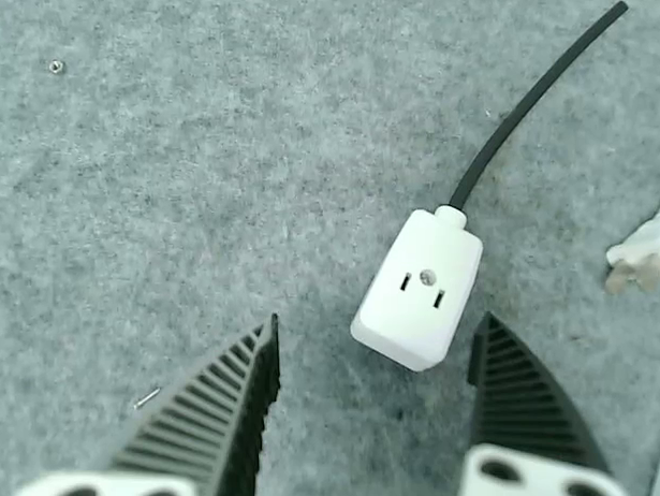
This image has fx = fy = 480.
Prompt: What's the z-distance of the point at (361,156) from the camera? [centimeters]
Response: 19.1 cm

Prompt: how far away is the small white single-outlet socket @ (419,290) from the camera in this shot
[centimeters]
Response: 15.4 cm

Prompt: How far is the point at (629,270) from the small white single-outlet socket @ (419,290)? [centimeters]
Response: 8.7 cm

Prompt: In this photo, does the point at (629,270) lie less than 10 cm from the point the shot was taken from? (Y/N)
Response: N

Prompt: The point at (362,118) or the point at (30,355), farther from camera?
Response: The point at (362,118)

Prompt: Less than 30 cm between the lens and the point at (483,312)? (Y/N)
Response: Y

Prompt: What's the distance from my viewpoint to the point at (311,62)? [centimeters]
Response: 20.2 cm

